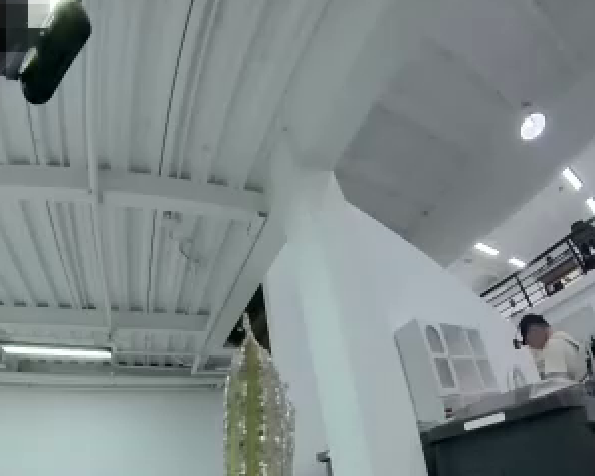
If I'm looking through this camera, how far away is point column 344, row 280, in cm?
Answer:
115.7
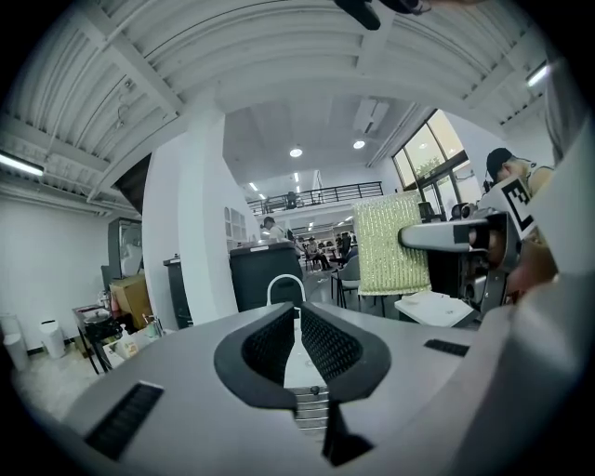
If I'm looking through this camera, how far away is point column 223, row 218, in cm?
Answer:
94.5
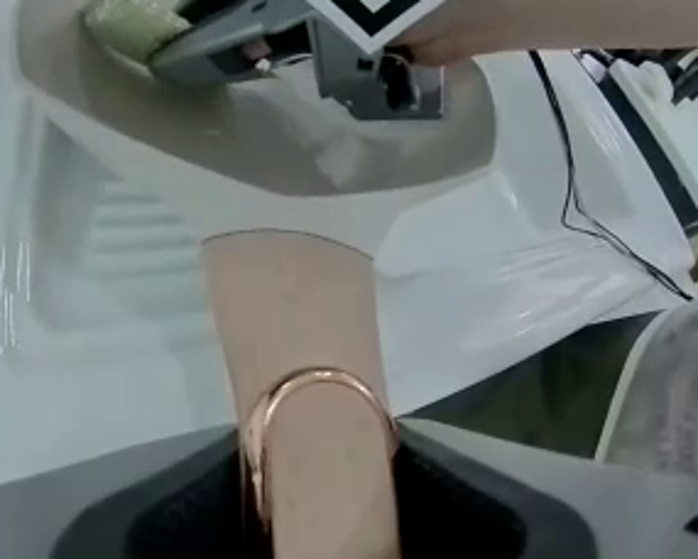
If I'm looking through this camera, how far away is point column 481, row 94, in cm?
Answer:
21.7
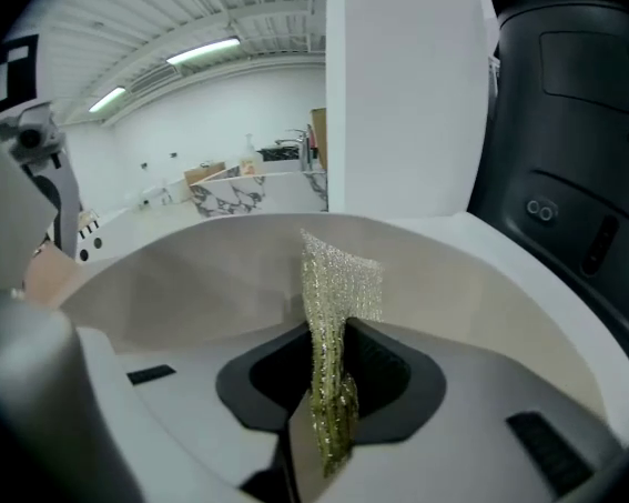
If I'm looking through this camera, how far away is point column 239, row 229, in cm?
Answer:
12.4
